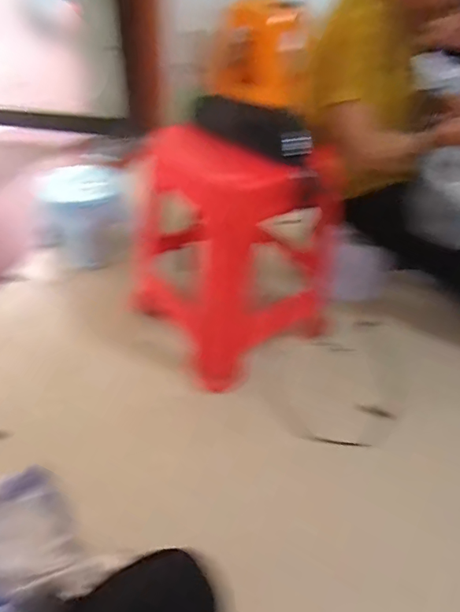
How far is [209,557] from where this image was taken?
927 millimetres

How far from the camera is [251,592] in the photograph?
89.6 centimetres

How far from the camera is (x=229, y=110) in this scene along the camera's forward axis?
3.115ft

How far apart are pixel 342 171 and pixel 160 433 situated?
0.660m

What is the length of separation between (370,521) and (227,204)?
684mm

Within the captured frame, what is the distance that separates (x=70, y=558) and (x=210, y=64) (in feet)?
5.888

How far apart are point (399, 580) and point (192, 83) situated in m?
1.787

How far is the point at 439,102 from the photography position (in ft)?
3.362

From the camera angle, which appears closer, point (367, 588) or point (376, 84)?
point (367, 588)

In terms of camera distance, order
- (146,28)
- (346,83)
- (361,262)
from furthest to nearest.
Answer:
(146,28)
(361,262)
(346,83)

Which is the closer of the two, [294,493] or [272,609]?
[272,609]

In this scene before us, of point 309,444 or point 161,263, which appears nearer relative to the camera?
point 309,444

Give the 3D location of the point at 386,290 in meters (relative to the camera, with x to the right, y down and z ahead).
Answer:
(0.503, -0.049, 1.462)

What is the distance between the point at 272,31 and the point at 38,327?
1.510 m

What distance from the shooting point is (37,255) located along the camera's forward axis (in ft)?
4.360

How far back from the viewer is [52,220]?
4.186 feet

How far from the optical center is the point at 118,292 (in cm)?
120.9

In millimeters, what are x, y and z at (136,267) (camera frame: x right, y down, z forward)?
(-252, -105, 1225)

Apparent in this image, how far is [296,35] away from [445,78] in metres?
0.607

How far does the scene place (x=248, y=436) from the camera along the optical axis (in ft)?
3.313

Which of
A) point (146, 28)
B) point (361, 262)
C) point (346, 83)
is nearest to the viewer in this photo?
point (346, 83)

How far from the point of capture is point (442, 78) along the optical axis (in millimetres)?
1620

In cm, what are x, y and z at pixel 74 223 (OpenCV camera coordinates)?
(-44.2, -23.4, 129.2)
